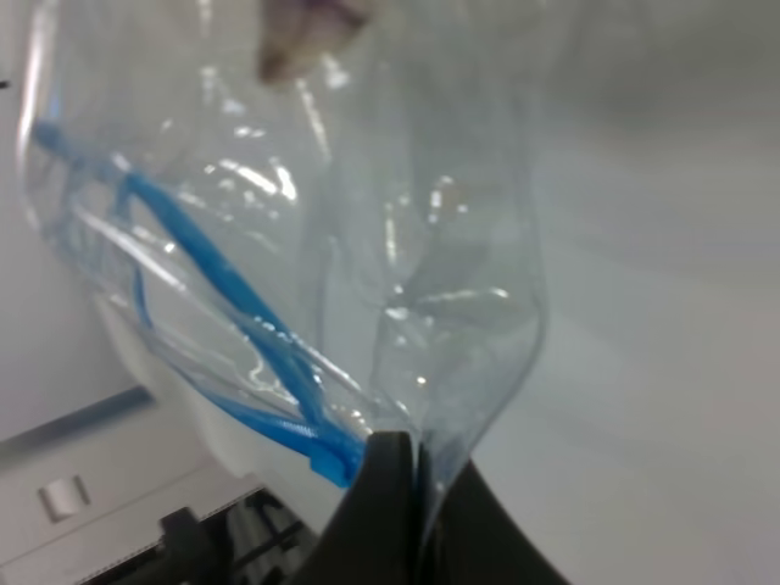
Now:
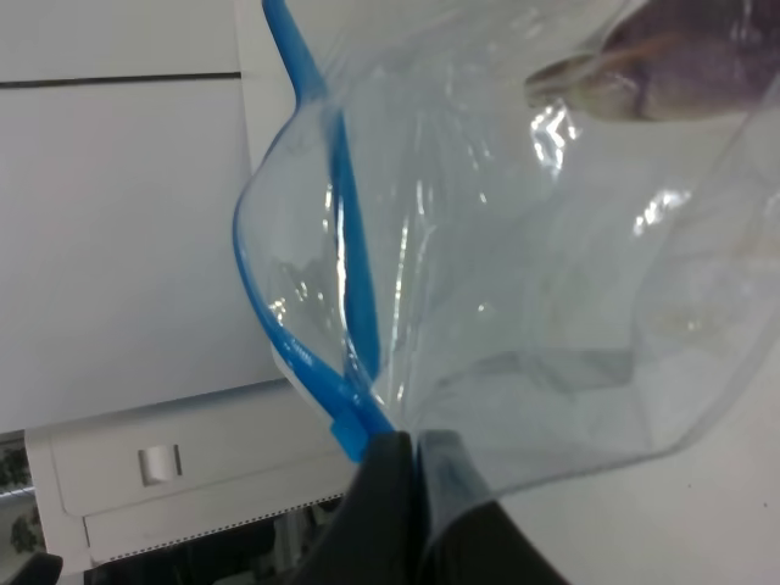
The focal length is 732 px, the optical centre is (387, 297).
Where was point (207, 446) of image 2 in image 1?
[110, 469]
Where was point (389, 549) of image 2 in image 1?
on the gripper
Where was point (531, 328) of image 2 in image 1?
[236, 259]
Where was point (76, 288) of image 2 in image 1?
out of view
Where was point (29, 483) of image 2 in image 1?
out of view
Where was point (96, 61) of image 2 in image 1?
out of view
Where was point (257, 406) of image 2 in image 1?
[153, 417]
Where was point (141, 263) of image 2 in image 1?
out of view
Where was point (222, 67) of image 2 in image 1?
out of view
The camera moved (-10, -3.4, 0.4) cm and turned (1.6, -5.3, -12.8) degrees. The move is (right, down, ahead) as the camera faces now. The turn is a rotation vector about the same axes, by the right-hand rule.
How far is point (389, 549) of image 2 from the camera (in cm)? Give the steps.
Match in image 1: it moves with the camera, so can't triangulate
Depth ~ 8.3 cm
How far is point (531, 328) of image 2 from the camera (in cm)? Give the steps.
Match in image 1: (236, 259)
Lens distortion: small
Corrected for the turn = (236, 259) rotated by (-1.6, 5.3, 12.8) degrees = (315, 255)
Disparity in x = 315 - 531 = -216 px
Pixels from centre = 315 - 387 = -72 px
Depth = (focal length * move right - pixels from centre * move ahead) / disparity = (732 * (-10) - (-72) * 0.4) / (-216) = (-7320 - (-28.8)) / (-216) = -7291.2 / (-216) = 33.8 cm
